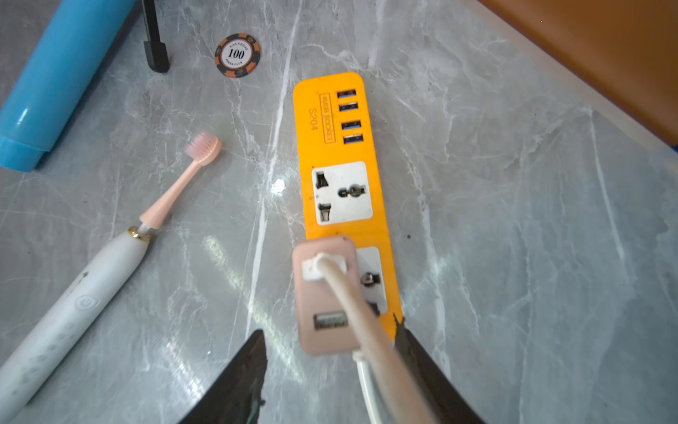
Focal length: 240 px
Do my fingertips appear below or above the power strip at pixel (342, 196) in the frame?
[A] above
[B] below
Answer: [B]
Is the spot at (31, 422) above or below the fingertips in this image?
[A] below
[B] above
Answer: [A]
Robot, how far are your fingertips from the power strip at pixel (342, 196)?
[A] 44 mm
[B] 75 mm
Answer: [B]
